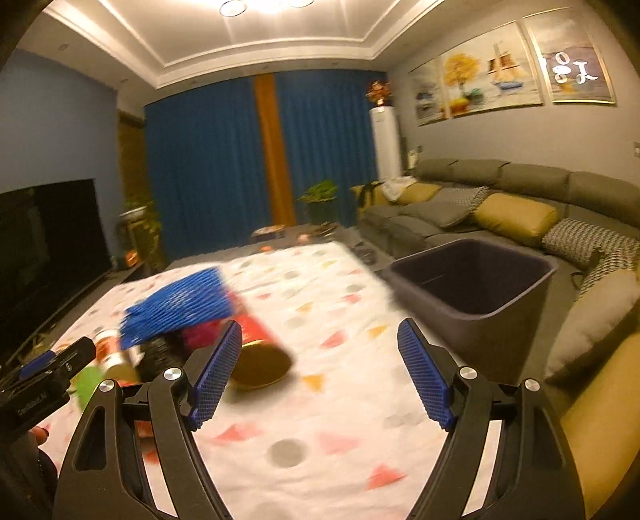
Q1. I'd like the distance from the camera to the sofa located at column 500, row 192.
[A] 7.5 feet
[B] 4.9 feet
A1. B

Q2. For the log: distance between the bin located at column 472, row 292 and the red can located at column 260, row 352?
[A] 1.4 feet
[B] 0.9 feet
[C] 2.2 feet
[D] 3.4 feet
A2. A

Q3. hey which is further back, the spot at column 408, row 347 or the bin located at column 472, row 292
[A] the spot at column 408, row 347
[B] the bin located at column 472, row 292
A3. B

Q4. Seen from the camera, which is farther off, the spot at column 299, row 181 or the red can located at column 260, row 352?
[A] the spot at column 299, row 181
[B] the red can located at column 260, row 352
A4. A

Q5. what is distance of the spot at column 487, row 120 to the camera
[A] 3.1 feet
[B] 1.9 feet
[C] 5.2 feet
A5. C

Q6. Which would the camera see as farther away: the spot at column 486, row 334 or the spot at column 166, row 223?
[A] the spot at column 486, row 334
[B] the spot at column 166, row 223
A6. B

